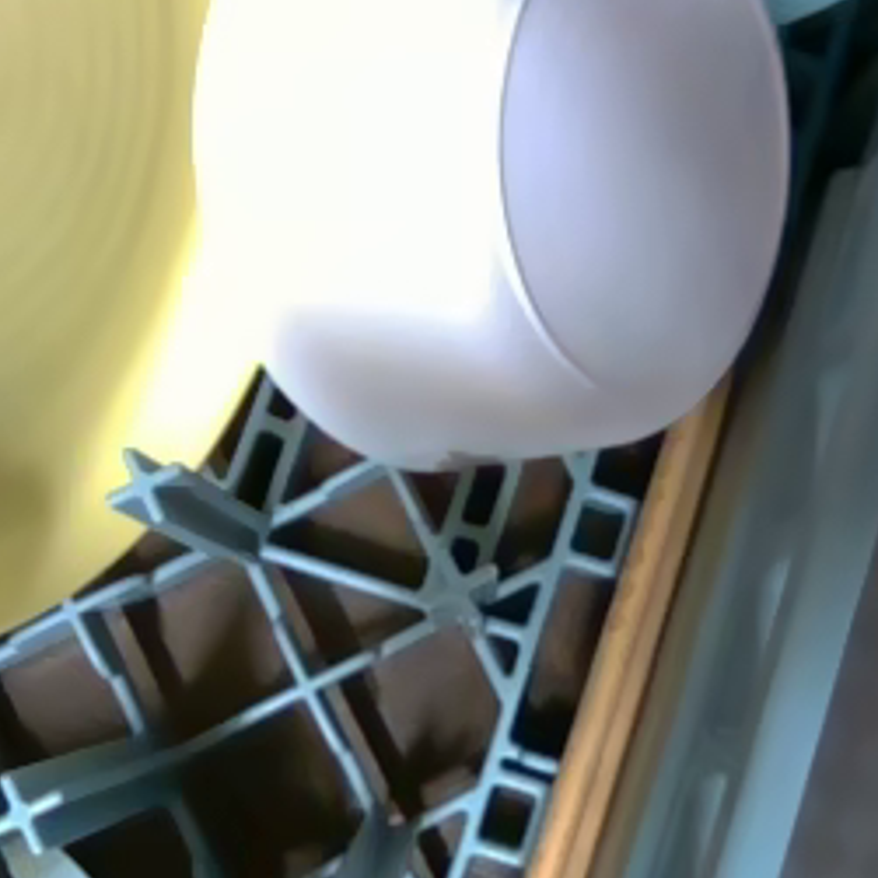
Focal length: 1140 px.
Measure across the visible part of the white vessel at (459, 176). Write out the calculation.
True size ≈ 10.8 cm
Edge pixels: (197, 176), (788, 176)
Apparent size = 788 - 197 = 591 px
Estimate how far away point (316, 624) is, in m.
0.261
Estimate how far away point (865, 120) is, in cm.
23.3
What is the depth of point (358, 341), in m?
0.183
